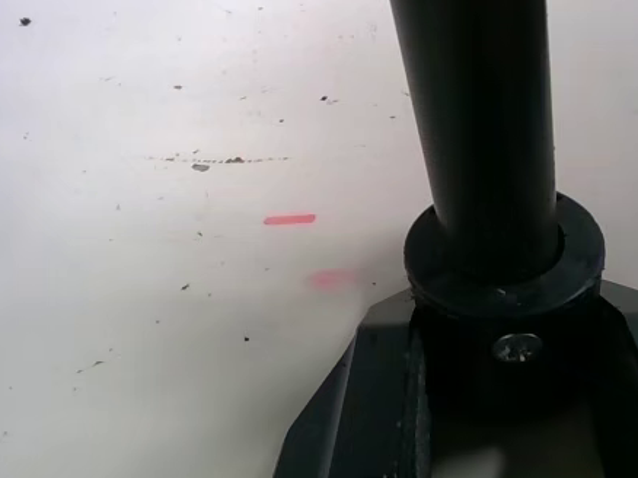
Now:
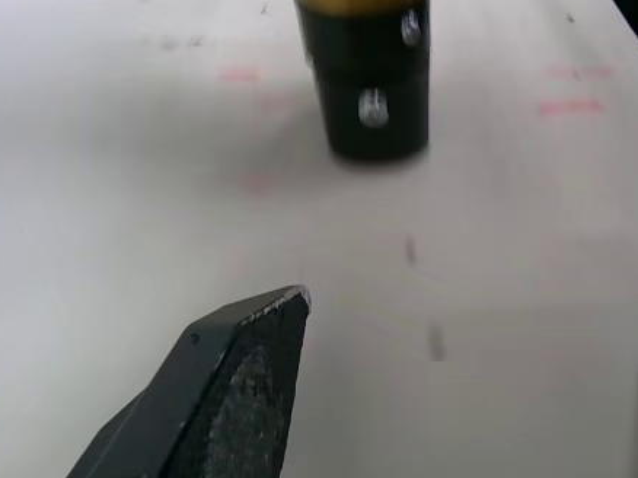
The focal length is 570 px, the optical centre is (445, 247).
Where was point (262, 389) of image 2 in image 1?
on the gripper
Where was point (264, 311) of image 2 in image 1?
on the gripper
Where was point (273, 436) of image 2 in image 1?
on the gripper
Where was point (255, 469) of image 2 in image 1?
on the gripper
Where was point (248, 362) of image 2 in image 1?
on the gripper
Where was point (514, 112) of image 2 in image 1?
out of view
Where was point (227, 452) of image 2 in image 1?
on the gripper
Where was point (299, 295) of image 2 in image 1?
on the gripper
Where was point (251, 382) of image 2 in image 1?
on the gripper
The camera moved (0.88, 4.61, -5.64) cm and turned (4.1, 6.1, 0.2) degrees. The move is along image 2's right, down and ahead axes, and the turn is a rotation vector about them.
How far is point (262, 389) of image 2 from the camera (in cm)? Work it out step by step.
Match in image 1: it moves with the camera, so can't triangulate
Depth by eye ≈ 7.7 cm
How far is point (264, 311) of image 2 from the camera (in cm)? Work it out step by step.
Match in image 1: it moves with the camera, so can't triangulate
Depth by eye ≈ 8.0 cm
